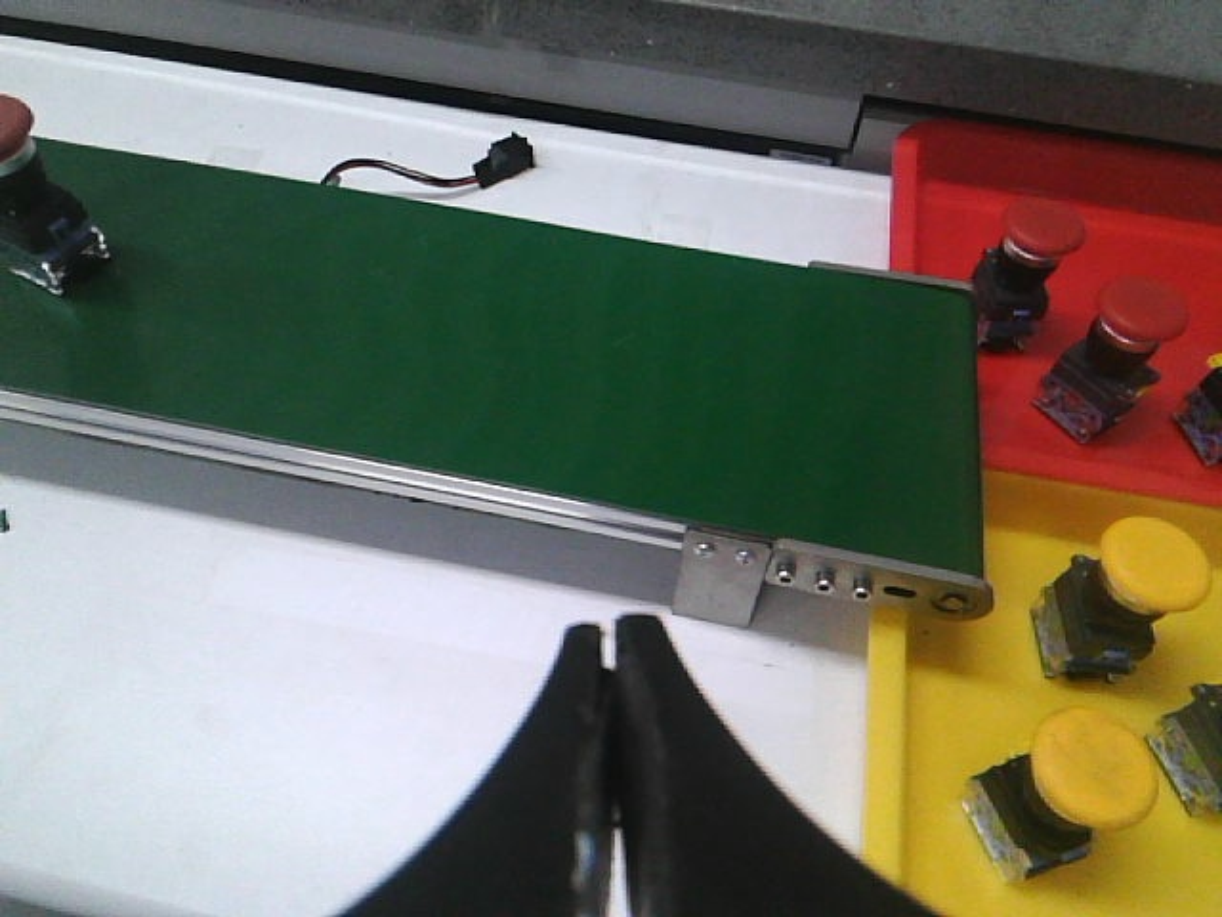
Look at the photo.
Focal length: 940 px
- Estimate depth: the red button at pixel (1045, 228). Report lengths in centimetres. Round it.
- Estimated at 44 centimetres.
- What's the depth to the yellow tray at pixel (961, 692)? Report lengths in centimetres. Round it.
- Its depth is about 39 centimetres.
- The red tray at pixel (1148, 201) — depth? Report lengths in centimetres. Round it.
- The depth is 56 centimetres.
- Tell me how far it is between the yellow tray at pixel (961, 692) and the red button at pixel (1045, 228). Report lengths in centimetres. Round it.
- ~22 centimetres
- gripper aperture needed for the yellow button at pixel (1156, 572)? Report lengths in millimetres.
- Roughly 37 millimetres.
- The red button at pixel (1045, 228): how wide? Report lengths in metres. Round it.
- Close to 0.04 metres.
